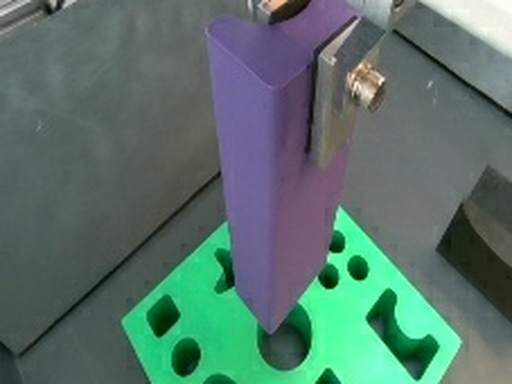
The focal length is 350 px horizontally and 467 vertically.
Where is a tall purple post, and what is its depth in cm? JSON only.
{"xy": [280, 208], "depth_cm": 15.3}
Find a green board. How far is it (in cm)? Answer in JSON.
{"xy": [368, 353], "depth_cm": 32.3}
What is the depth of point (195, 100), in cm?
43.9
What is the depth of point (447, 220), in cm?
44.8
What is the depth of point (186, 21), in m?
0.42
